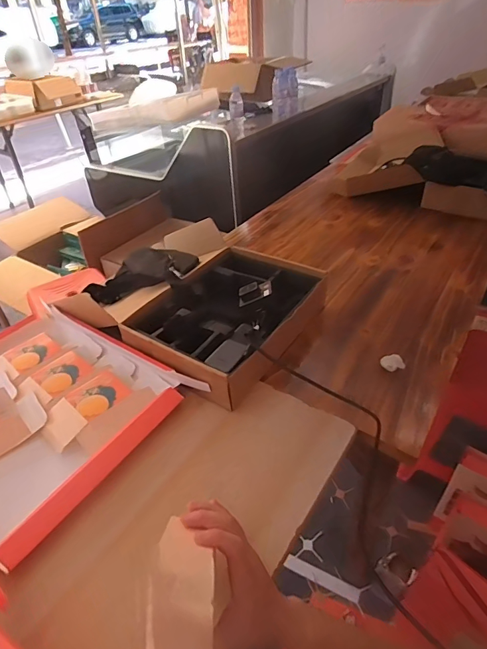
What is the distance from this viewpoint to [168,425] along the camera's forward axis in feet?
2.177

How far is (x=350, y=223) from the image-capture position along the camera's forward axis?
1414mm

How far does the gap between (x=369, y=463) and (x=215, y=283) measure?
1.565 feet

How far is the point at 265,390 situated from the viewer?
714 millimetres

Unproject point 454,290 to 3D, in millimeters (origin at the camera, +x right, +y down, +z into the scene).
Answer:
(470, -75, 908)

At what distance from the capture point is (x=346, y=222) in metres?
1.421

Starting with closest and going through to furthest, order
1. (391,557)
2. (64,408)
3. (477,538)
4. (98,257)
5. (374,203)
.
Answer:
(64,408) < (477,538) < (391,557) < (374,203) < (98,257)

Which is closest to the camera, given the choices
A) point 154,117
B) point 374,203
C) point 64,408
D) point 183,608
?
point 183,608

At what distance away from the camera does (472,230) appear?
47.27 inches

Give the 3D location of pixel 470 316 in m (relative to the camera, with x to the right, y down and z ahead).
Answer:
(0.505, -0.017, 0.908)

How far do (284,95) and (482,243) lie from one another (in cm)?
158.9

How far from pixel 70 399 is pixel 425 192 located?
1205mm

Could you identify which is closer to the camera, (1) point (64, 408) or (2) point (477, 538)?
(1) point (64, 408)

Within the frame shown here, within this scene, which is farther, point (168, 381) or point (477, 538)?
point (477, 538)

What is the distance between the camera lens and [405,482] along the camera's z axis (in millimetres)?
1233

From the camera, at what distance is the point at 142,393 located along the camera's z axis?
698 millimetres

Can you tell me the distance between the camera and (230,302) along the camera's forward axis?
33.00 inches

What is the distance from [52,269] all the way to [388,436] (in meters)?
1.874

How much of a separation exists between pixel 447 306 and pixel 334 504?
731 mm

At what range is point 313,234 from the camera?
1.162m

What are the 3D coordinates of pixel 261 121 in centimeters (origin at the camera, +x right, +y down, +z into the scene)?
(10.6, -122.4, 245.0)

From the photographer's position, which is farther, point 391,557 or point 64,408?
point 391,557

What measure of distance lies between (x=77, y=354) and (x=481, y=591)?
0.855 metres
